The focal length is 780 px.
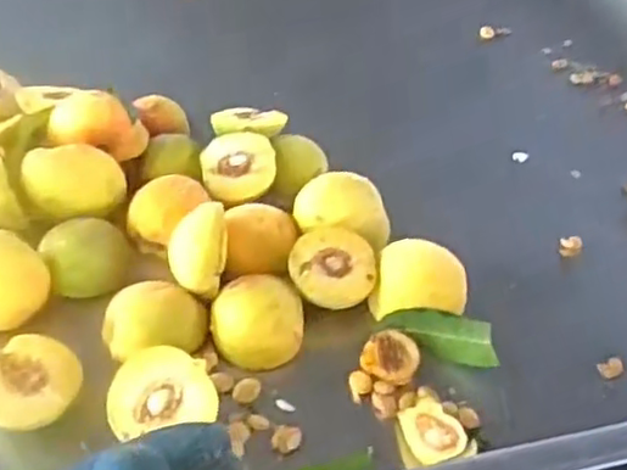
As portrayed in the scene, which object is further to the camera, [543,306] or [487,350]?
[543,306]

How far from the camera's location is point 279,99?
2.072ft

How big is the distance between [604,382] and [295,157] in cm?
26.2

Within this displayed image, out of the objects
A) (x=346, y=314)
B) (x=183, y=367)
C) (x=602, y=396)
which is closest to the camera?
(x=183, y=367)

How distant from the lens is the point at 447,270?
50.3cm

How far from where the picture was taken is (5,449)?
1.461 ft

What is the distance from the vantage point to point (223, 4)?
720mm

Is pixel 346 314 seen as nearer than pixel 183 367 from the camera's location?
No

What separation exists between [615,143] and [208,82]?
13.36 inches

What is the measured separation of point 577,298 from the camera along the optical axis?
52.4cm

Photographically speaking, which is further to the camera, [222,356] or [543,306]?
[543,306]

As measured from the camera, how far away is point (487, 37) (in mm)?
723

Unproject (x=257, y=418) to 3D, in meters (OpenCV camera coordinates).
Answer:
(-0.032, 0.105, 0.448)

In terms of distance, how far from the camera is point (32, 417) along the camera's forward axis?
0.42 m

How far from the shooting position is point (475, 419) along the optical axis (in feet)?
1.50

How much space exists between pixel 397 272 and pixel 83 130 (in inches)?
9.12

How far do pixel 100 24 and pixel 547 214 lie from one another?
44.6 centimetres

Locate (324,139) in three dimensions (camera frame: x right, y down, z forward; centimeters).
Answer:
(0.9, -7.4, 60.8)

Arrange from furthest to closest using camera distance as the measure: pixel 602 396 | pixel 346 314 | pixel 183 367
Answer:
pixel 346 314, pixel 602 396, pixel 183 367

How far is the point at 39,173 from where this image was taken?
0.50 meters

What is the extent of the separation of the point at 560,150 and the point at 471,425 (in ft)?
0.88

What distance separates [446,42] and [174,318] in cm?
37.5

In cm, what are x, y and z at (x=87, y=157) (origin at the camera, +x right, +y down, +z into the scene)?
(-14.7, -5.0, 50.9)
